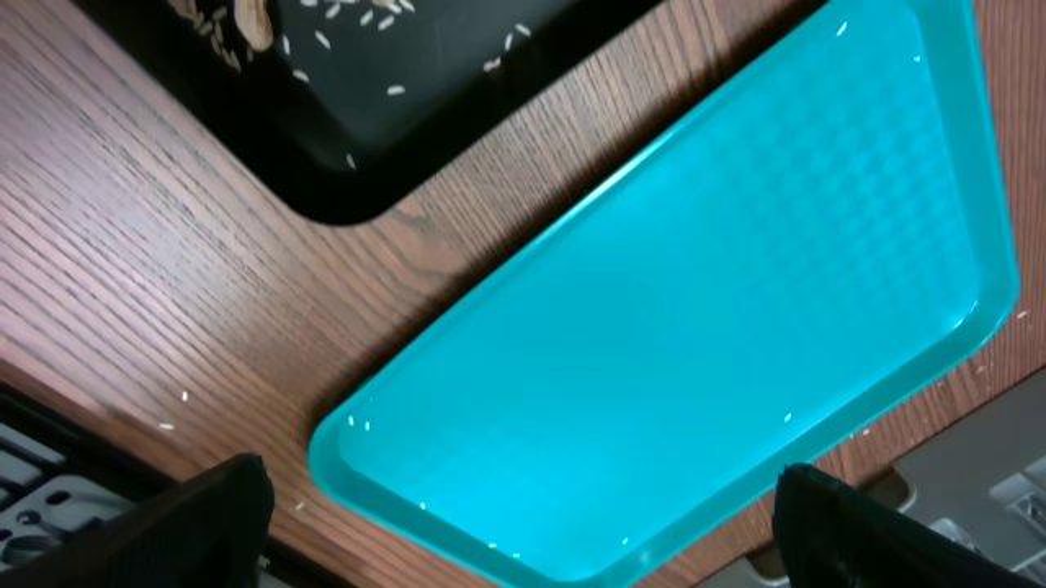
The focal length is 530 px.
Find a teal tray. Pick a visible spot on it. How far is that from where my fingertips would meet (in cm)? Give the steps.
Where the fingertips would meet: at (520, 483), depth ~ 9.5 cm
Teal tray: at (772, 280), depth ~ 32.0 cm
Forward = object depth - fingertip depth = 32.0 - 9.5 = 22.5 cm
Right of the fingertips ~ 15.0 cm
Down from the fingertips ~ -4.3 cm
Straight-line distance = sqrt(forward**2 + right**2 + down**2) = sqrt(22.5**2 + 15.0**2 + (-4.3)**2) = 27.4 cm
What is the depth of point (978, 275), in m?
0.358
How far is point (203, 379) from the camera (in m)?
0.267
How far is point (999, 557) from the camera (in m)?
0.391
